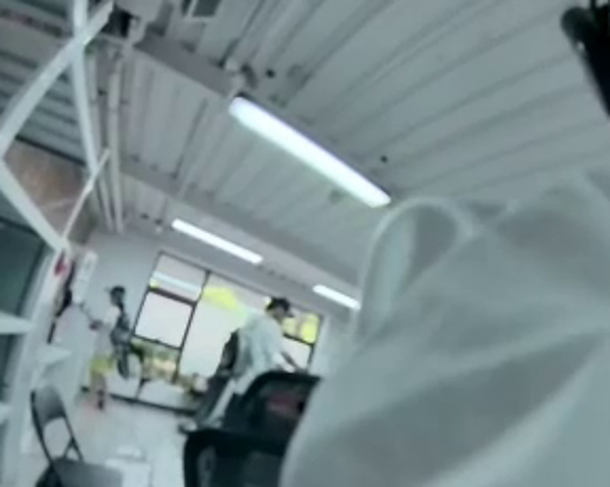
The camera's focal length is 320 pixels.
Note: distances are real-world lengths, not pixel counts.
The Euclidean distance from the spot at pixel (282, 424) to the spot at pixel (174, 183) measures 3.62 m.
The 3D distance between the spot at pixel (132, 223) and the spot at pixel (291, 214) comes to 2.81 m.
The estimated depth of the spot at pixel (174, 183) from the camera is 3.78 m.
Measured in 3D, the distance from the spot at pixel (193, 176) to the spot at pixel (464, 187) is 2.77 m.
The range offset of the spot at pixel (371, 178) beyond the spot at pixel (282, 424) is 1.55 m.
In the depth comparison of the spot at pixel (464, 187) and the spot at pixel (132, 223), the closer one is the spot at pixel (464, 187).
Looking through the camera, the spot at pixel (193, 176) is about 3.64 m away.
In camera coordinates, the spot at pixel (291, 214) has a depth of 3.80 m.
